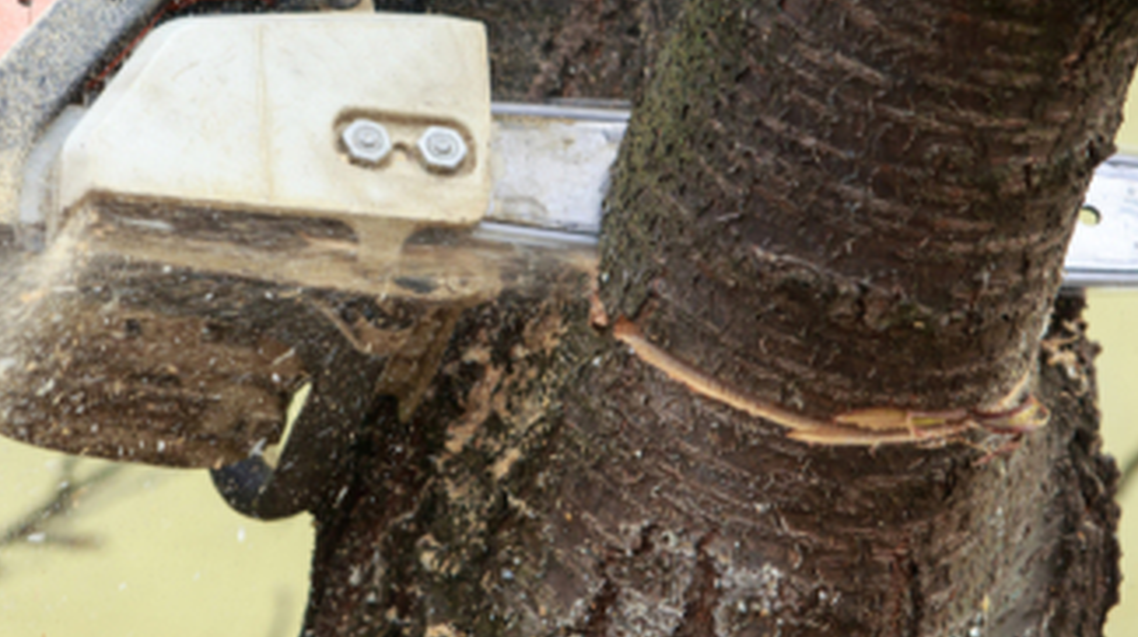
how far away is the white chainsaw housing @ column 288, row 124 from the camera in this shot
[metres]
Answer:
Approximately 0.87 m.
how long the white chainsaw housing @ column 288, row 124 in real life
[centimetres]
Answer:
Approximately 18 cm.
